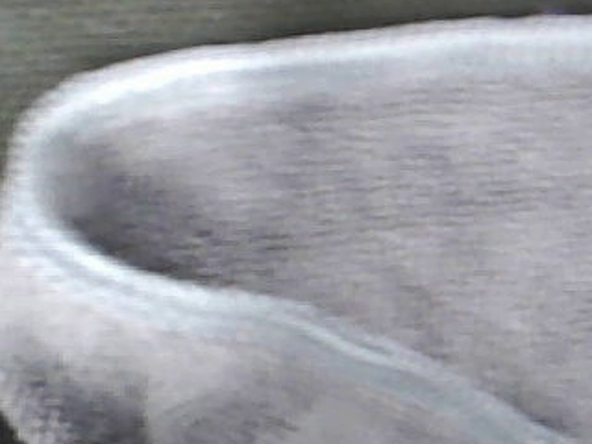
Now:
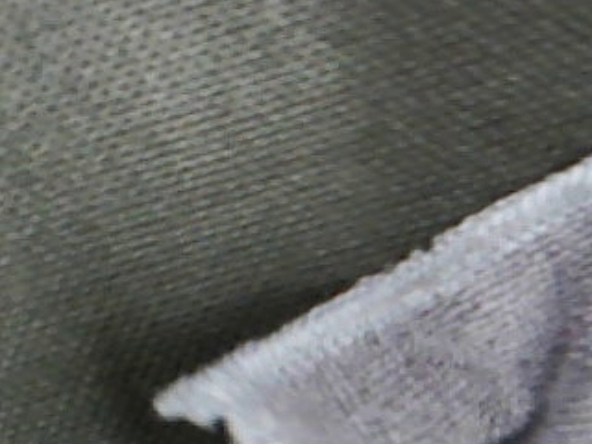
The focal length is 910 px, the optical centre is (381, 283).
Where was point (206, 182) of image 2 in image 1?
out of view
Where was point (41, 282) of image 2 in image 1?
out of view
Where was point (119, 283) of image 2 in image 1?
out of view
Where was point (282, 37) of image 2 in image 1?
out of view
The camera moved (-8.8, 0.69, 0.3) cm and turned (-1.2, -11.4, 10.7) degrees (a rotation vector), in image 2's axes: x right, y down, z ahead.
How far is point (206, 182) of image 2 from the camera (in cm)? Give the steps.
In image 1: out of view, so can't triangulate
Depth ≈ 11.9 cm
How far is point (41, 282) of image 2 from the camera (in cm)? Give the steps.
In image 1: out of view, so can't triangulate
Depth ≈ 12.2 cm
